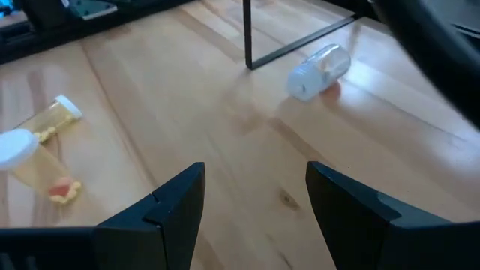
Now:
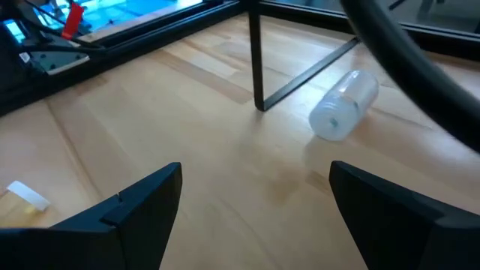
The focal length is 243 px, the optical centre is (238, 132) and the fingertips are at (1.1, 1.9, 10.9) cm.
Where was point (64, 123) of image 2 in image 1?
[94, 61]
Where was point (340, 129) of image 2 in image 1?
[307, 93]
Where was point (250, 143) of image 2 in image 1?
[235, 94]
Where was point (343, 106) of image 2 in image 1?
[313, 74]
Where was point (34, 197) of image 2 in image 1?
[72, 108]
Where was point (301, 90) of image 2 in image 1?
[288, 56]
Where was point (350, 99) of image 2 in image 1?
[321, 69]
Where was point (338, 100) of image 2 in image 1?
[309, 69]
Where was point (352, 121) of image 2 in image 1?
[318, 88]
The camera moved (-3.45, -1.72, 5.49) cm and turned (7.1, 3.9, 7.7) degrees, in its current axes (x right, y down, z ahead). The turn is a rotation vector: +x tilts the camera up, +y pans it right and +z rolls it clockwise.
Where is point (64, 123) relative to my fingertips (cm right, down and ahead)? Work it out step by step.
In image 1: (94, 61)
Lens distortion: small
Without the rotation = (94, 61) rotated by (-7.1, -3.9, -7.7) degrees = (68, 111)
Disparity in y = 111 − 123 = -12 px
Pixels from centre = 111 − 132 = -21 px
Depth = (focal length × move down − pixels from centre × move ahead) ÷ disparity = (243 × (-1.72) − (-21) × 5.49) ÷ (-12) = (-417.96 − (-115.29)) ÷ (-12) = -302.67 ÷ (-12) = 25.2 cm
Right of the camera ≈ -18.3 cm
Down from the camera ≈ -0.9 cm
From the fingertips = (right, down, depth) − fingertips = (-18.3, -0.9, 25.2) − (1.1, 1.9, 10.9) = (-19.4, -2.8, 14.3) cm
Would closing now pinch that exact spot? no
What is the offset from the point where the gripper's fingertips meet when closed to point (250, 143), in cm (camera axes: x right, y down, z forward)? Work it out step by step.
In image 1: (235, 94)
Lens distortion: small
Without the rotation = (235, 94) rotated by (-7.1, -3.9, -7.7) degrees = (216, 126)
Disparity in x = 216 − 250 = -34 px
Pixels from centre = 216 − 238 = -22 px
Depth = (focal length × move right − pixels from centre × move ahead) ÷ disparity = (243 × (-3.45) − (-22) × 5.49) ÷ (-34) = (-838.35 − (-120.78)) ÷ (-34) = -717.57 ÷ (-34) = 21.1 cm
Right of the camera = (x − centre x) × depth ÷ focal length = (250 − 238) × 21.1 ÷ 243 = 1.0 cm
Down from the camera = (y − centre y) × depth ÷ focal length = (143 − 132) × 21.1 ÷ 243 = 1.0 cm
From the fingertips = (right, down, depth) − fingertips = (1.0, 1.0, 21.1) − (1.1, 1.9, 10.9) = (-0.1, -0.9, 10.2) cm
Would closing now pinch that exact spot? no
